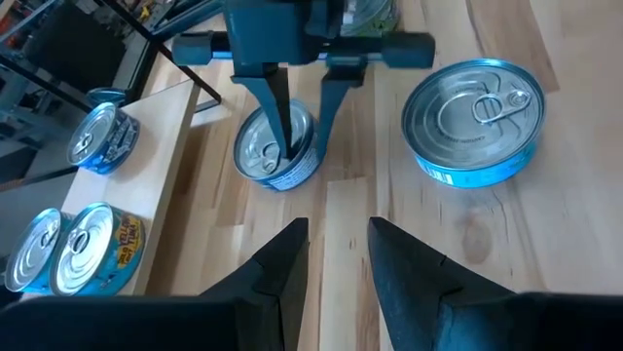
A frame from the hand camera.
[request] side-to-side offset of the blue-sided tin @ (474,107) from fingertips
(in cm) Round it.
[reply] 10 cm right.
[request] What distance along the pointing axis separates the jaws from the silver-lidded blue-labelled tin @ (279,174) in cm? Round it.
[reply] 16 cm.
[request] How far must the arm move sideways so the gripper is aligned with the silver-lidded blue-labelled tin @ (279,174) in cm? Round it.
[reply] 4 cm left.
[request] Could you estimate how far the blue-sided tin @ (474,107) is from the camera in cm? Round it.
[reply] 21 cm.
[request] Quick one: in the hand's frame, is the blue-sided tin @ (474,107) up or down from the tool line, and how far in cm? Round it.
[reply] 3 cm up.
